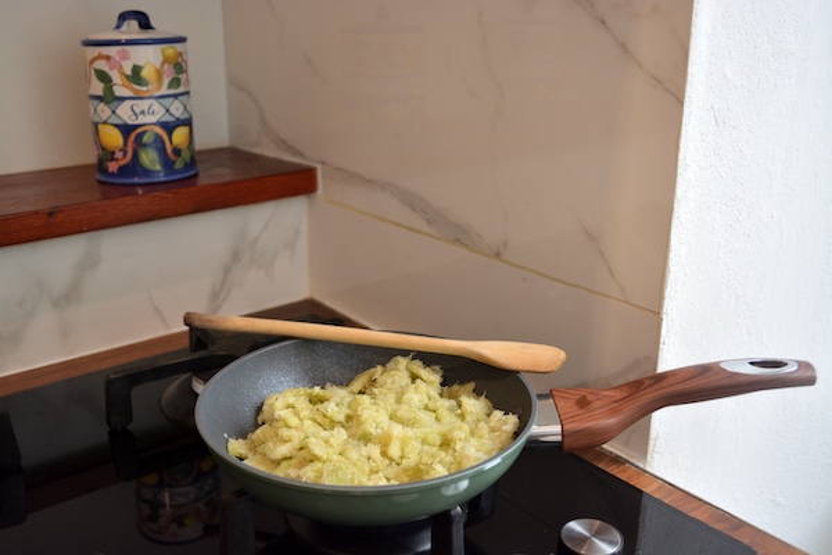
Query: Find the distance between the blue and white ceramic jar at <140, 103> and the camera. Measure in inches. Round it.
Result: roughly 47 inches
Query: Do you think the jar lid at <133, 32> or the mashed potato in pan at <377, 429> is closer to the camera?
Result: the mashed potato in pan
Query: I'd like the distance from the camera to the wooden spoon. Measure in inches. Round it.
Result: roughly 39 inches
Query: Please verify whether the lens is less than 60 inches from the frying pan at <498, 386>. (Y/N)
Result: Y
